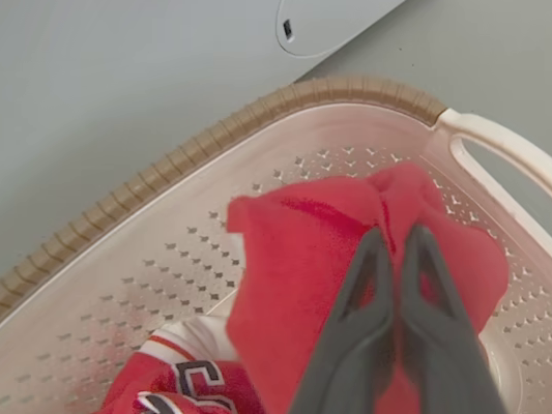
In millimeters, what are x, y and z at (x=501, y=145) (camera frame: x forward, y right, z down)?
(200, 94, -26)

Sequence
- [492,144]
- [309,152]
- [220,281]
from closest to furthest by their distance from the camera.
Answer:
[492,144] < [309,152] < [220,281]

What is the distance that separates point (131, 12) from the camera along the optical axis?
0.231m

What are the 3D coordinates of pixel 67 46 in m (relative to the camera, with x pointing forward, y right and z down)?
(0.228, -0.081, -0.064)

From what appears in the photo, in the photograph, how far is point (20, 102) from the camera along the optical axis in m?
0.239

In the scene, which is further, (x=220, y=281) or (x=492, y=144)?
(x=220, y=281)

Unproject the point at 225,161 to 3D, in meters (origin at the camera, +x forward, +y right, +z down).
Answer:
(0.241, -0.022, -0.020)

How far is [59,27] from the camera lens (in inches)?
8.62

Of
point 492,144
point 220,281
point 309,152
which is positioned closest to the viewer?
point 492,144

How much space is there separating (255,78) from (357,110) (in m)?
0.102

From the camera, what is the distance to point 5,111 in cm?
23.9

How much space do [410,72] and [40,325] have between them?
29.6 cm

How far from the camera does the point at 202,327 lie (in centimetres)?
32.1

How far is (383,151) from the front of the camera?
0.830 ft

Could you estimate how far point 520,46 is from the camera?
0.382 m

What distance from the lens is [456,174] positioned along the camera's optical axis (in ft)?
0.786

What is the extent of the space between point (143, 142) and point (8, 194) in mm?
68

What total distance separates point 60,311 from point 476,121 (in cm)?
20.4

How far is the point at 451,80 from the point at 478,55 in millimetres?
33

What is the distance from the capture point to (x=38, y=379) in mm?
275

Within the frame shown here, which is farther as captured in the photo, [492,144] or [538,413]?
[538,413]

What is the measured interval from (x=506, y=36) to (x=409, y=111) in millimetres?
222
